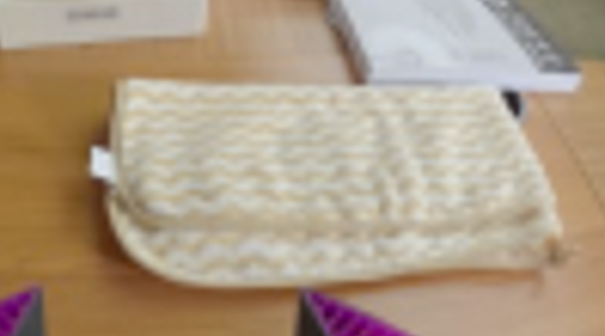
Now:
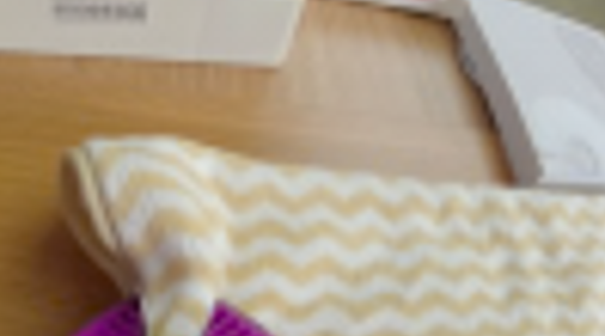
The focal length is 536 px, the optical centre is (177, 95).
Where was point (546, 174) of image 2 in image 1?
[376, 71]
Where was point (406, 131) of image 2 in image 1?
[282, 60]
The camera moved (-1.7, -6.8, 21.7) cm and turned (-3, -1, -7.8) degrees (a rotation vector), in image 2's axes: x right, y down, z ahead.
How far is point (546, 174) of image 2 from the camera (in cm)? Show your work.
In image 1: (376, 71)
Lens distortion: too large to triangulate
Depth by eye ~ 24.9 cm
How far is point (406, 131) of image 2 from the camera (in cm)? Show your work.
In image 1: (282, 60)
Lens distortion: too large to triangulate
Depth by eye ~ 29.7 cm
